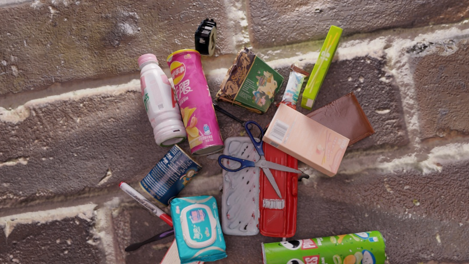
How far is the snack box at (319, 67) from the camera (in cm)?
80.8
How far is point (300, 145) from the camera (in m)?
0.761
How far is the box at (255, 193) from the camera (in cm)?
80.0
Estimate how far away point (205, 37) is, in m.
0.821
